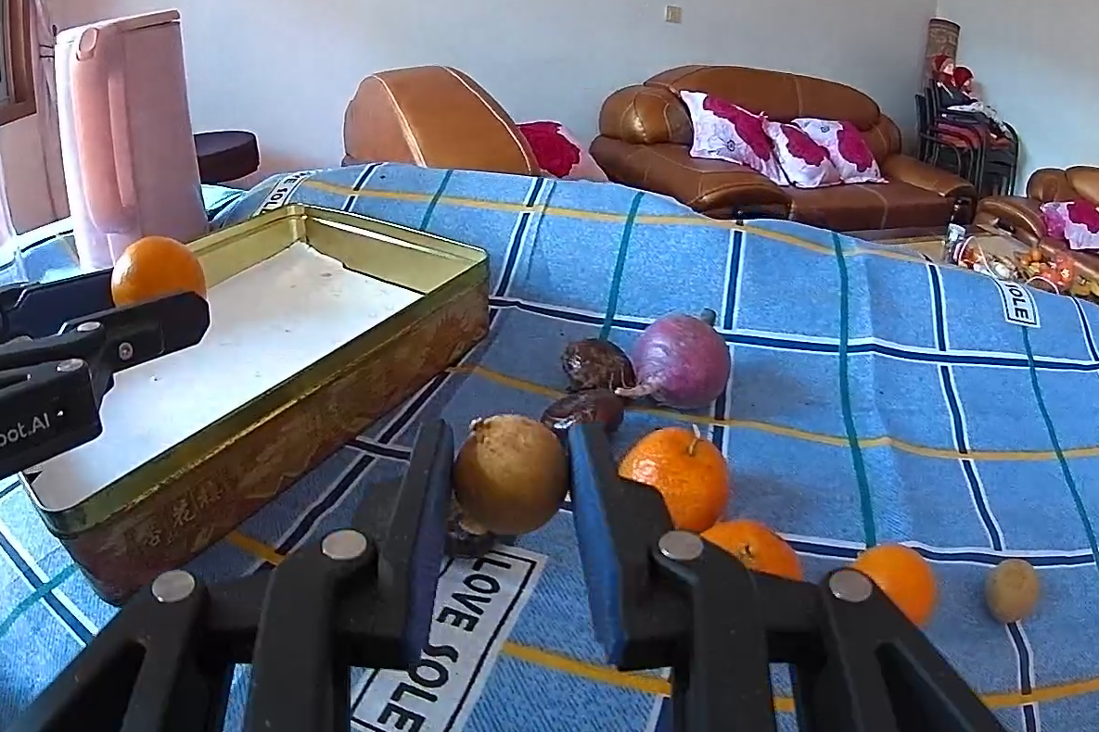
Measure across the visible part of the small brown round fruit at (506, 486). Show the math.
Physical size ~ 2.5 cm
Opposite edges: (492, 531), (530, 418)
Size in pixels = sqrt((530 - 492)**2 + (531 - 418)**2) = 119 px
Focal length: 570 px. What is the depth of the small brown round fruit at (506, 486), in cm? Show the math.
Depth = focal length * physical size / size in pixels = 570 * 2.5 / 119 = 12.0 cm
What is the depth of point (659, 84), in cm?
260.0
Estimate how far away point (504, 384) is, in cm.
31.1
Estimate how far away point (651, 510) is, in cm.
8.6
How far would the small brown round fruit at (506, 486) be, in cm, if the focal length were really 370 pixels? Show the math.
Depth = focal length * physical size / size in pixels = 370 * 2.5 / 119 = 7.8 cm
